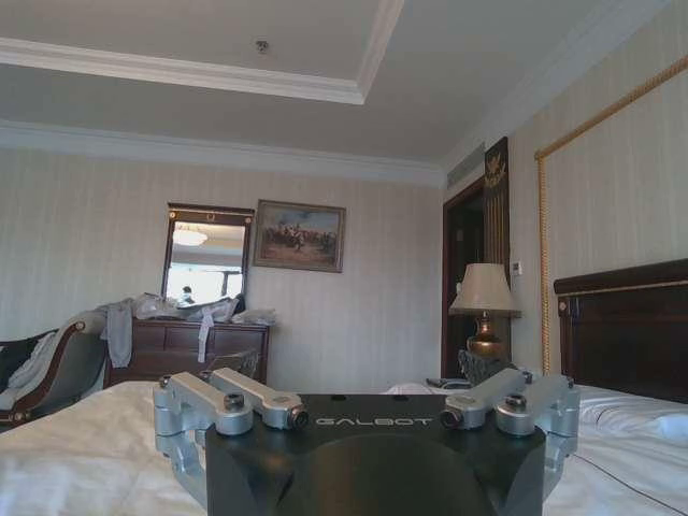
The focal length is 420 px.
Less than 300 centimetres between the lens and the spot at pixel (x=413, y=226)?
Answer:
no
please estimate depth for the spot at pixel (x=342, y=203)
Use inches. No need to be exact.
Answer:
157 inches
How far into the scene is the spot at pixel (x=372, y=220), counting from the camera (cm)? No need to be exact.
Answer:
400 centimetres
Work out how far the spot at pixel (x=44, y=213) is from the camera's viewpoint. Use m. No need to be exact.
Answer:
3.58 metres
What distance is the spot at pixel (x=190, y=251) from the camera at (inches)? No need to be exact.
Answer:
145 inches
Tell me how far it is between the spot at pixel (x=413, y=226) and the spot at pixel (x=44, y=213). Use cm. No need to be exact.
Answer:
328 centimetres
